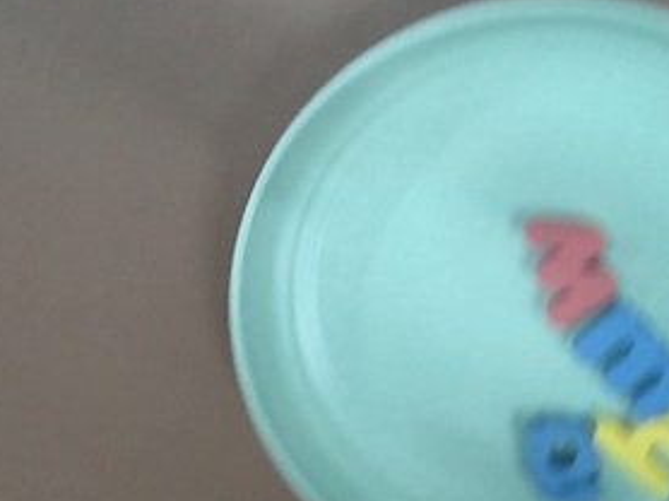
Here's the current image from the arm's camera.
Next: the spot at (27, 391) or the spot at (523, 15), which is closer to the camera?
spot at (523, 15)
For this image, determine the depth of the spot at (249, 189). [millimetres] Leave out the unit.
322
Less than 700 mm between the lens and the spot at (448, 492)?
Yes
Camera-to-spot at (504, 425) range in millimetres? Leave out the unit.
319
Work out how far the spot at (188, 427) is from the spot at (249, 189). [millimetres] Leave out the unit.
96
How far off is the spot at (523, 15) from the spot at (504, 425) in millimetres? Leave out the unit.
138
